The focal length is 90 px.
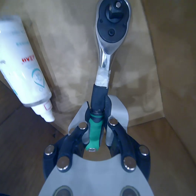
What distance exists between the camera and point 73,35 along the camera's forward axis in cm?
10.4

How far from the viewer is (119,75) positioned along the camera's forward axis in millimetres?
124

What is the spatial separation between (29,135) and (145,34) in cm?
22.6

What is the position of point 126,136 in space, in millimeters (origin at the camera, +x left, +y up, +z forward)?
(-23, -33, 74)

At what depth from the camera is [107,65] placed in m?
0.100

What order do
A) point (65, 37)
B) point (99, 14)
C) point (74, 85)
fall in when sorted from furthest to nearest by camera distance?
point (74, 85), point (65, 37), point (99, 14)

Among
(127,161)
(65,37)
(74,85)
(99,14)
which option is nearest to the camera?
(127,161)

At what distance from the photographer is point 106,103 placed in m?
0.112

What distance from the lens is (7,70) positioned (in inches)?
3.63

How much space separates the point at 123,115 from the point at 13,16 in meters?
0.156

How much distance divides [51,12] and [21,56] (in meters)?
0.058

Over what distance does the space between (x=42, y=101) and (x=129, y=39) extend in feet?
0.443

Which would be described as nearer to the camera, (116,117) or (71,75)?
(116,117)

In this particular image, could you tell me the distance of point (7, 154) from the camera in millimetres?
116

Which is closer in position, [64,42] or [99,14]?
[99,14]

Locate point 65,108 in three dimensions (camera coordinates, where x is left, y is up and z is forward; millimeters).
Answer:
(59, -21, 163)

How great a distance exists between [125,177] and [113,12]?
12.4cm

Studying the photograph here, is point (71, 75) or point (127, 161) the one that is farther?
point (71, 75)

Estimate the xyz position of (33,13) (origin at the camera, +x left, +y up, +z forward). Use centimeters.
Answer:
(7.1, 9.3, 9.2)

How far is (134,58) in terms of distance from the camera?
0.111m

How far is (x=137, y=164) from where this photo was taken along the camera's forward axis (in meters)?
0.059

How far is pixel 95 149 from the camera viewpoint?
11.7 cm
